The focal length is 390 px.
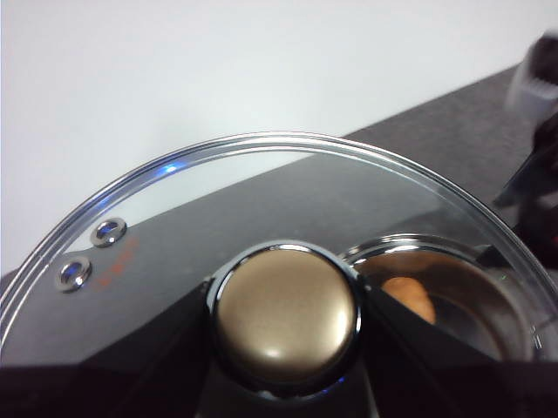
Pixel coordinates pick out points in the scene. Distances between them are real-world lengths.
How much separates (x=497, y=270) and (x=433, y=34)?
0.813 meters

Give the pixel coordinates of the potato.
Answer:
(411, 298)

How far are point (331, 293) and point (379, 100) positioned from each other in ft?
2.873

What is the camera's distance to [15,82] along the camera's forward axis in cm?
61.7

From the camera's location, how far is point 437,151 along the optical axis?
0.845 meters

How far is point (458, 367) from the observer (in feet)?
0.236

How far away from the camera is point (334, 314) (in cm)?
10.4

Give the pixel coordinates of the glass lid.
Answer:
(262, 200)

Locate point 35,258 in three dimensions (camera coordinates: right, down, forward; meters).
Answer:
(-0.117, 0.023, 0.185)

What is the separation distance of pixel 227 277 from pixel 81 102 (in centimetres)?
66.9

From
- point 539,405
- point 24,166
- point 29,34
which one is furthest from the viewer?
point 24,166

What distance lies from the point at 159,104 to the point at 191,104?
0.188ft

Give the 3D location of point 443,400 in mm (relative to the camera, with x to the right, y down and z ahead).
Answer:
(28, 34, 71)

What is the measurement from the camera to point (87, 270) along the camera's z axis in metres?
0.192

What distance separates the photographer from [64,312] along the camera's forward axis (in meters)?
0.177

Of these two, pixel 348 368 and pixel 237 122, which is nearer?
pixel 348 368

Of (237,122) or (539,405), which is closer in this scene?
(539,405)

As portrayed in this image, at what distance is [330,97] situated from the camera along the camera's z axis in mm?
852

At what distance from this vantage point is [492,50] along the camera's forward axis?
3.141 ft
